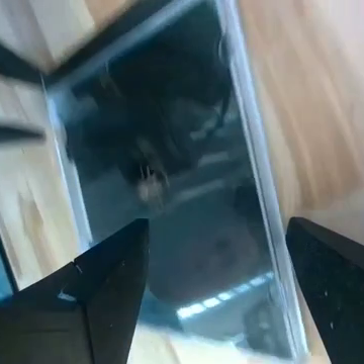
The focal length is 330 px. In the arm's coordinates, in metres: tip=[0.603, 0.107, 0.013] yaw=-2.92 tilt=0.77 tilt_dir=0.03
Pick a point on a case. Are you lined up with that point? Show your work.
Case: pixel (168, 192)
Where the gripper would land if lowered vertically: (244, 232)
Error right in the image ≈ -0.037 m
Error up in the image ≈ 0.008 m
Image right, in the arm's axes = (cos(yaw), sin(yaw)) = (cos(-2.92), sin(-2.92)) = (-0.976, -0.220)
Image up, in the arm's axes = (-sin(yaw), cos(yaw)) = (0.220, -0.976)
Move = error right × image right + error up × image up = -0.037 × (-0.976, -0.220) + 0.008 × (0.220, -0.976) = (0.038, 0.000) m
New position = tip + move = (0.603, 0.107) + (0.038, 0.000) = (0.641, 0.107) m
Distance to move = √(0.038² + 0.000²) = 0.038 m
Lined up (within 0.02 m)? 0.038 ≥ 0.02, so no
